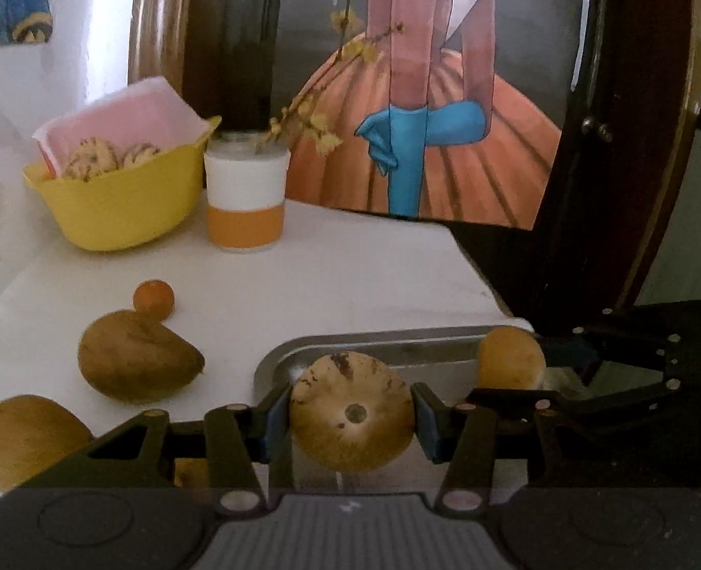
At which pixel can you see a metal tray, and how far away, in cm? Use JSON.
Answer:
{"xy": [399, 348], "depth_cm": 24.7}

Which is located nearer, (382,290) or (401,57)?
(382,290)

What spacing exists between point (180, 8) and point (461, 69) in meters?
0.497

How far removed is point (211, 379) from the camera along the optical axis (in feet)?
0.716

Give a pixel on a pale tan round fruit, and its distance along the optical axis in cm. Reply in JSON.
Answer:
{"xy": [353, 412], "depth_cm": 12.4}

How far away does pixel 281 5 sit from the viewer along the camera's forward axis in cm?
51.4

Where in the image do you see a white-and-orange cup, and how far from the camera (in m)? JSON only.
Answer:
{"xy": [246, 195], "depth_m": 0.328}

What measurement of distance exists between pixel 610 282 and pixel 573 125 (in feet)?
1.158

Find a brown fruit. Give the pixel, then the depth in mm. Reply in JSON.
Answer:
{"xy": [139, 356], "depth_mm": 171}

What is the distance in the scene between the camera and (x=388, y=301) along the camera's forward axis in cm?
31.8

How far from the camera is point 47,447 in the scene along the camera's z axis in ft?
0.365

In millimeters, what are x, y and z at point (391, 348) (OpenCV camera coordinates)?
(27, 41, 246)

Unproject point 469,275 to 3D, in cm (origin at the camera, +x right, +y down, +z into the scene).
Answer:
(12.4, -1.1, 38.0)

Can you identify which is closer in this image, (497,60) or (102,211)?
(102,211)

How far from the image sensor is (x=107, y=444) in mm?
71

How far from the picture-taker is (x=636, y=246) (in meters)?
0.611

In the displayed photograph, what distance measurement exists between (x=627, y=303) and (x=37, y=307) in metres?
0.936

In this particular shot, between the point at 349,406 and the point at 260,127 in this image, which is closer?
the point at 349,406

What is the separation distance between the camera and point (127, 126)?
1.006 feet

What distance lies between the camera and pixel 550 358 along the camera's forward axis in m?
0.197

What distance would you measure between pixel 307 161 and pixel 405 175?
0.627ft
